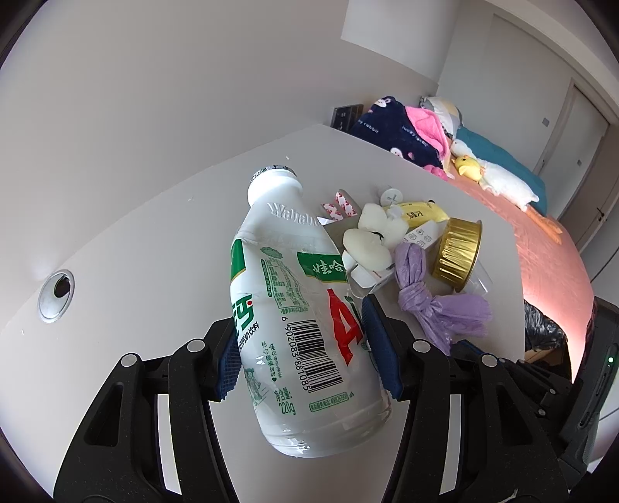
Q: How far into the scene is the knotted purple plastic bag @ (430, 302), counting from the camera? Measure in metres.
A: Estimated at 0.183 m.
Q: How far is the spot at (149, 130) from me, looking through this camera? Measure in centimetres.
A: I'd say 19.7 cm.
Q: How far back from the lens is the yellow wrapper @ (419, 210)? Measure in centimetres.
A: It's about 28.5 cm away.
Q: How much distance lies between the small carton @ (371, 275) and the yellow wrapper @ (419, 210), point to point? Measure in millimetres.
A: 147 mm
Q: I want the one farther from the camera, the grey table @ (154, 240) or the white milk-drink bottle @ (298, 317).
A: The grey table.
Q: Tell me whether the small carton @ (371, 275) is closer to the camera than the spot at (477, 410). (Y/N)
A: N
